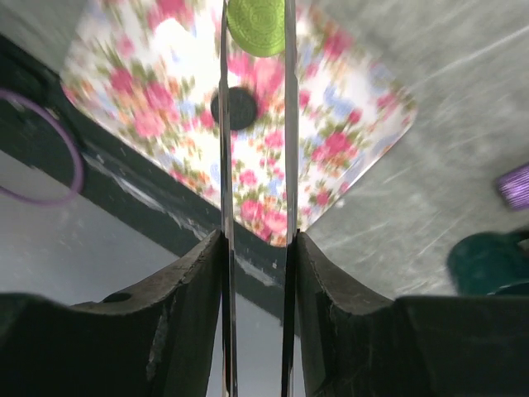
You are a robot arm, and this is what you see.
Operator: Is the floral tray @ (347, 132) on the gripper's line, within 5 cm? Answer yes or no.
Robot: no
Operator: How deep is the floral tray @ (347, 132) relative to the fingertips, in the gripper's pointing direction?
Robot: 7.0 in
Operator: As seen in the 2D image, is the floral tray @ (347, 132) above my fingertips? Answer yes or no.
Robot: yes
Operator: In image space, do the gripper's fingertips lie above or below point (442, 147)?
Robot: below
